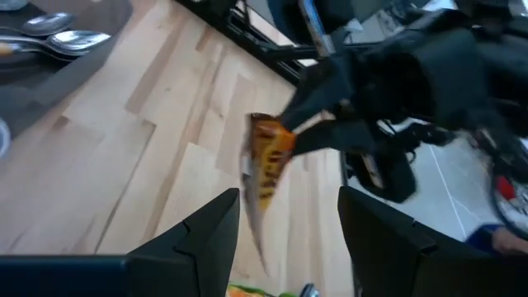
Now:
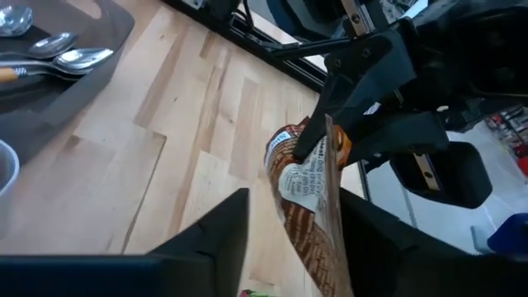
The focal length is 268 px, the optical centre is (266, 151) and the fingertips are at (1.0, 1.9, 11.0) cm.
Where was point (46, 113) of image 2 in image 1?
[36, 91]
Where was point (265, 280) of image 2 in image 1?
[241, 271]
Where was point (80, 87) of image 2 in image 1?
[73, 69]
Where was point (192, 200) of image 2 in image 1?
[177, 190]
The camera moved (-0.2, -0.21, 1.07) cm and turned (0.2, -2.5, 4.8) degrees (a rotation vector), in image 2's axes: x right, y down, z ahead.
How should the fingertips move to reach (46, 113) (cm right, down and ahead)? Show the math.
In image 1: (36, 91)
Lens distortion: small
With the camera's turn undone = (36, 91) rotated by (-0.2, 2.5, -4.8) degrees = (52, 112)
Shift in x = 52 - 46 = 6 px, too small to triangulate
Depth ≈ 22.0 cm
Right of the camera ≈ -18.3 cm
Down from the camera ≈ -3.1 cm
From the fingertips = (right, down, depth) - fingertips = (-18.3, -3.1, 22.0) - (1.0, 1.9, 11.0) = (-19.3, -5.0, 11.0) cm
Between the fingers? no
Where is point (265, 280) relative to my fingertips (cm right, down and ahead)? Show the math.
In image 1: (241, 271)
Lens distortion: small
With the camera's turn undone = (241, 271) rotated by (-0.2, 2.5, -4.8) degrees = (263, 273)
Shift in y = 273 - 280 = -7 px, too small to triangulate
Depth ≈ 30.3 cm
Right of the camera ≈ -0.1 cm
Down from the camera ≈ 14.8 cm
From the fingertips = (right, down, depth) - fingertips = (-0.1, 14.8, 30.3) - (1.0, 1.9, 11.0) = (-1.1, 12.9, 19.3) cm
Between the fingers? no
